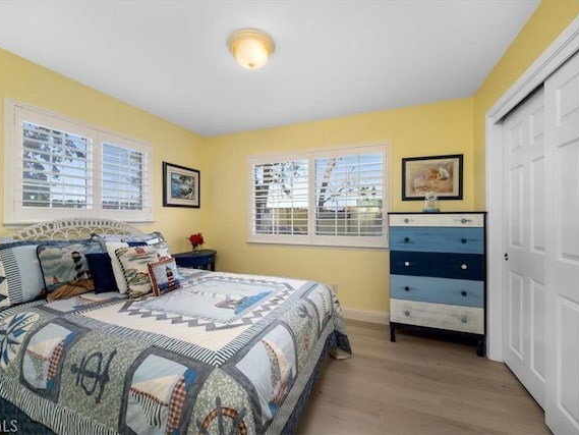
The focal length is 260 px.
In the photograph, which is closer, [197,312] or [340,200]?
[197,312]

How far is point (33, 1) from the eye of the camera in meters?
1.46

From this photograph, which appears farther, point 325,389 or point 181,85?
point 181,85

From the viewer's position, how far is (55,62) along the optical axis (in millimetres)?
2016

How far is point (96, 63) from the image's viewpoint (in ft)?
6.70

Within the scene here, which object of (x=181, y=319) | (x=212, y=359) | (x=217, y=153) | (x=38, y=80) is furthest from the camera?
(x=217, y=153)

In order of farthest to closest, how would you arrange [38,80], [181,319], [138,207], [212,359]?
[138,207]
[38,80]
[181,319]
[212,359]

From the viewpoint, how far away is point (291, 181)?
346 cm

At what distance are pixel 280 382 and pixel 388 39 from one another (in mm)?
2244

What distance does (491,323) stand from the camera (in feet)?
7.45

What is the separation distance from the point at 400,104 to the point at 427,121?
358 millimetres

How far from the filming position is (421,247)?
2.47m

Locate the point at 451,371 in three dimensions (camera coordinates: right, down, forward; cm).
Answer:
(129, 122, 209)

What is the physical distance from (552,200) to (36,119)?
364cm

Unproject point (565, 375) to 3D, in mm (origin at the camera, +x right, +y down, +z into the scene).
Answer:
(1454, 833, 1408)

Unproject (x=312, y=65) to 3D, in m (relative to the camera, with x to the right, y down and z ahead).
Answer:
(0.19, -1.26, 2.14)

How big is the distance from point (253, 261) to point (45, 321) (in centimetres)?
242

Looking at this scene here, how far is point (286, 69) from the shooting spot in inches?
86.1

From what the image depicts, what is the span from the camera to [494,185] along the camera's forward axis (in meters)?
2.26

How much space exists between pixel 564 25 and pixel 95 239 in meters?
3.29

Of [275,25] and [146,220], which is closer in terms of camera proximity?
[275,25]

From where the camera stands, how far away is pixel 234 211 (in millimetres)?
3746

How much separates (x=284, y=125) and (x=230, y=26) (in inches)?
71.5
